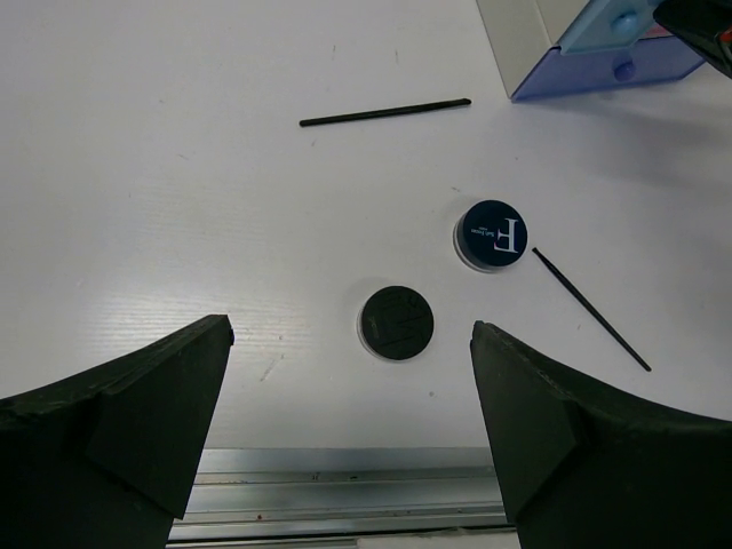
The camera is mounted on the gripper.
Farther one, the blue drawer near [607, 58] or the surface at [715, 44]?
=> The blue drawer near [607, 58], by depth.
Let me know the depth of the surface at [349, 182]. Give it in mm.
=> Around 420 millimeters.
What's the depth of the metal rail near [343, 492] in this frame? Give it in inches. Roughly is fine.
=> I'd estimate 15 inches.
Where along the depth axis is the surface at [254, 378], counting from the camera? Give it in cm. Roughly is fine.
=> Approximately 37 centimeters.
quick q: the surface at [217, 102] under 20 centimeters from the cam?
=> no
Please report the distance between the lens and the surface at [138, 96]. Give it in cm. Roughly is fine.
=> 40 centimeters from the camera.
